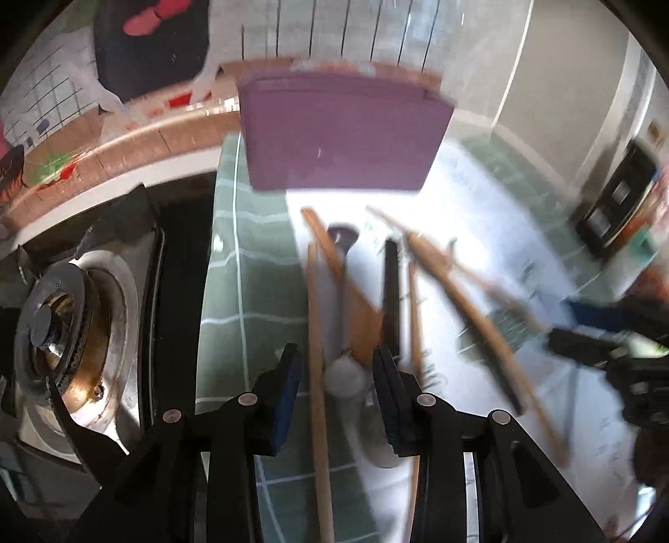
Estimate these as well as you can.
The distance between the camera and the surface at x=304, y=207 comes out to 218 mm.
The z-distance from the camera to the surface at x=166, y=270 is 166 mm.
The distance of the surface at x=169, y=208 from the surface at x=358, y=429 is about 243 mm.
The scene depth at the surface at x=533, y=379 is 144 mm.
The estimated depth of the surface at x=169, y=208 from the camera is 204 mm.
